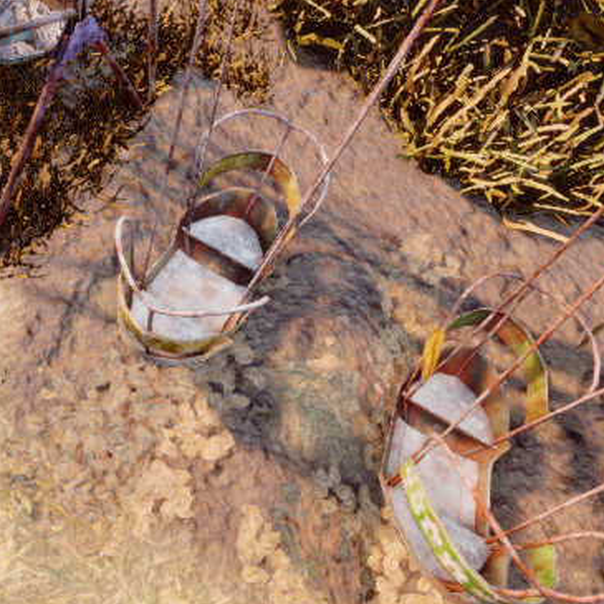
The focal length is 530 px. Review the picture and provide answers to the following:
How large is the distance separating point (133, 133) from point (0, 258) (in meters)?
2.16

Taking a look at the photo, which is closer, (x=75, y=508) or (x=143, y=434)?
(x=75, y=508)

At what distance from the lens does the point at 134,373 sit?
14.8 ft

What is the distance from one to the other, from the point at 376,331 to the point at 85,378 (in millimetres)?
2932

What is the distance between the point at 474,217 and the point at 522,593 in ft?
15.3

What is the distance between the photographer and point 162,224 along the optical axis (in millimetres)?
5509

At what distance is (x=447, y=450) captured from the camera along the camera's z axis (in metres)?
3.42

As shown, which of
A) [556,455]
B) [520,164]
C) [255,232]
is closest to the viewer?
[255,232]

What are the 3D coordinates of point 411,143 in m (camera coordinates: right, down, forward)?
(1.43, -2.17, 7.23)

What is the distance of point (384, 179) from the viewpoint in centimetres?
678

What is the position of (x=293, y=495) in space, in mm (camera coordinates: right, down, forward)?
(-105, 1530, 4521)

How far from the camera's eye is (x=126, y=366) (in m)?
4.53

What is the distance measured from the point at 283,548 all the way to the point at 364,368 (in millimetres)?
1884

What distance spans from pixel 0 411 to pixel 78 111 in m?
3.20

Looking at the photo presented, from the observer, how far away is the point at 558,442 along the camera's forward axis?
5857mm

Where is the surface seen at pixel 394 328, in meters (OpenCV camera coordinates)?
(0.94, 0.25, 5.93)

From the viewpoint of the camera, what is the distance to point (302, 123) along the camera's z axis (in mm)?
6880

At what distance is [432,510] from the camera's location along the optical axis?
141 inches

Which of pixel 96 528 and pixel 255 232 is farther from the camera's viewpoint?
pixel 255 232

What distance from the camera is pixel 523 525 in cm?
420

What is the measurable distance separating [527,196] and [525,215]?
1.12 ft

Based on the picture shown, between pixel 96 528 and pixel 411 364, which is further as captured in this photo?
pixel 411 364

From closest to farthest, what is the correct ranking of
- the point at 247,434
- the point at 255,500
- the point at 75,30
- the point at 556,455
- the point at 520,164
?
the point at 75,30 < the point at 255,500 < the point at 247,434 < the point at 556,455 < the point at 520,164
